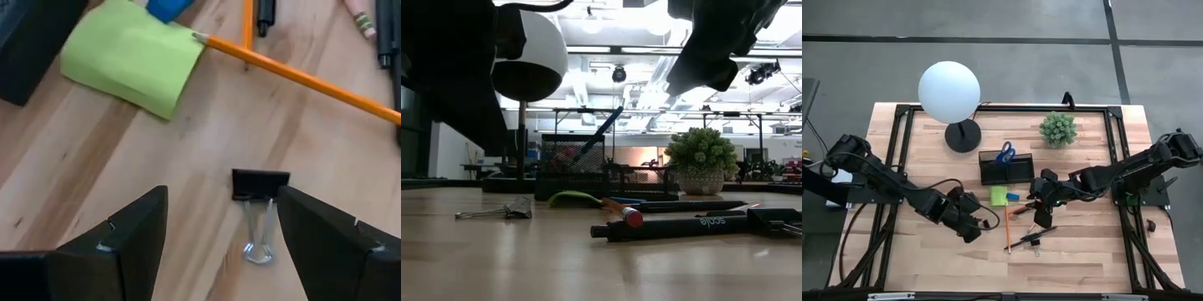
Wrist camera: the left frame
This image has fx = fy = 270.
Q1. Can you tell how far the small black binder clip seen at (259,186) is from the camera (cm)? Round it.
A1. 17 cm, roughly.

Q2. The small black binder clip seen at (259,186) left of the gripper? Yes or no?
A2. no

